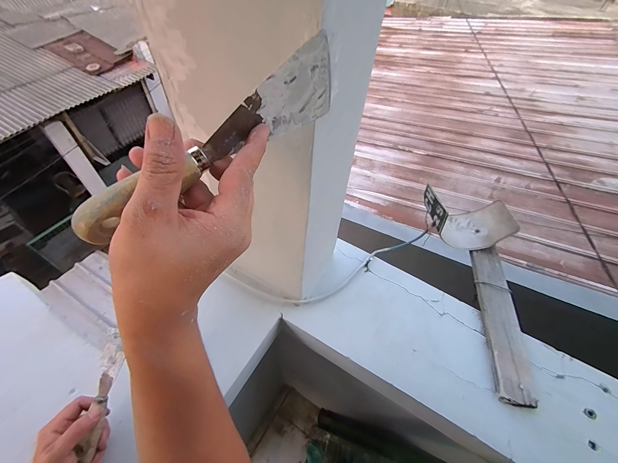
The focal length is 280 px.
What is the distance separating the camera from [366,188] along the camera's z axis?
93.49 inches

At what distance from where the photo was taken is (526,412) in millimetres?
459

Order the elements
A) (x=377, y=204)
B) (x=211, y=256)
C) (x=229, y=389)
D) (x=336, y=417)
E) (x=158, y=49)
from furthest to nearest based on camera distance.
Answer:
(x=377, y=204)
(x=336, y=417)
(x=229, y=389)
(x=158, y=49)
(x=211, y=256)

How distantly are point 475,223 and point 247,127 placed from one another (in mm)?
656

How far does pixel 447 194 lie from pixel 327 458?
1.966m

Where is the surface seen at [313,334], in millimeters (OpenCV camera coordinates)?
(8, 192, 520)

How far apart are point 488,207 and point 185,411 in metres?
0.736

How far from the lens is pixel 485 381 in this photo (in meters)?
0.479

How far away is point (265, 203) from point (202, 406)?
8.74 inches

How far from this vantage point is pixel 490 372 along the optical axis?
1.600ft

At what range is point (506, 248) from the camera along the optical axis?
193.8cm

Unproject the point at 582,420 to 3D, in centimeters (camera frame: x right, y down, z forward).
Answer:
(45.1, 31.2, 46.5)

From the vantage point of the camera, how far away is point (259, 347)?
1.666 feet

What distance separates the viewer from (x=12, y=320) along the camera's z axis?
0.514 m

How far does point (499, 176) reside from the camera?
244.2 centimetres

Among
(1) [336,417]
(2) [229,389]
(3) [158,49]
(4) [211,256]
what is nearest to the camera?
(4) [211,256]

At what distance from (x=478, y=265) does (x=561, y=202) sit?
213.6 centimetres

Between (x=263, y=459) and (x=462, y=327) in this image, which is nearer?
(x=462, y=327)

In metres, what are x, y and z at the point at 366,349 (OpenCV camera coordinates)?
(0.102, 0.211, 0.500)

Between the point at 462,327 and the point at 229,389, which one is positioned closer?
the point at 229,389

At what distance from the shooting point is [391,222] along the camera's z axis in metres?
2.025

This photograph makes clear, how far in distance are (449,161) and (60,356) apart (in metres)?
2.879

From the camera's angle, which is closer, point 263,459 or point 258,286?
point 258,286
